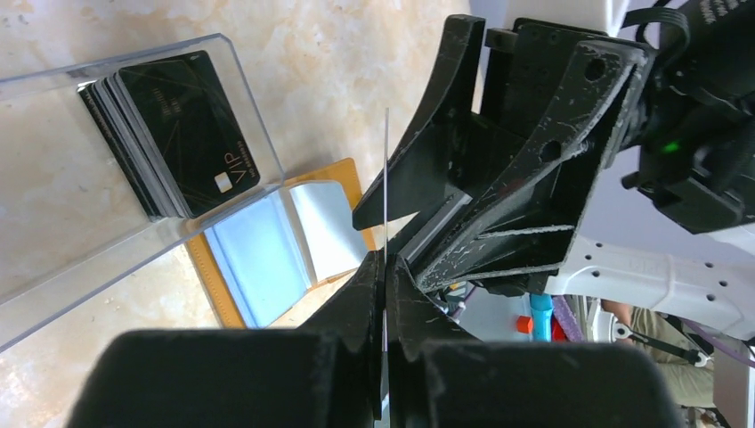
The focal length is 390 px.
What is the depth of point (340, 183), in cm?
34.4
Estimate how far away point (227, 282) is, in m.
0.282
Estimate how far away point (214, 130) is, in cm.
23.3
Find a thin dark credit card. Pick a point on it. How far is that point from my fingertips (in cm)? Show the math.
Where the fingertips would meet: pixel (383, 264), depth ≈ 14.9 cm
Thin dark credit card: pixel (171, 85), depth ≈ 21.2 cm
Ahead = object depth − fingertip depth = 21.2 − 14.9 = 6.3 cm
Right of the fingertips ≈ -11.8 cm
Down from the fingertips ≈ -9.1 cm
Distance = √(ahead² + right² + down²) = √(6.3² + (-11.8)² + (-9.1)²) = 16.2 cm
